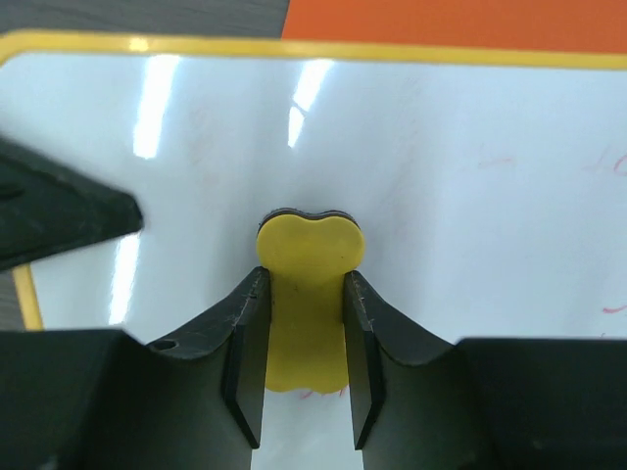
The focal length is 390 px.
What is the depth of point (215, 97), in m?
0.135
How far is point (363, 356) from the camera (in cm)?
7.8
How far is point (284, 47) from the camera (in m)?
0.134
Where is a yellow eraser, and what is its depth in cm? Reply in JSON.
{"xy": [310, 246], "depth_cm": 13.4}
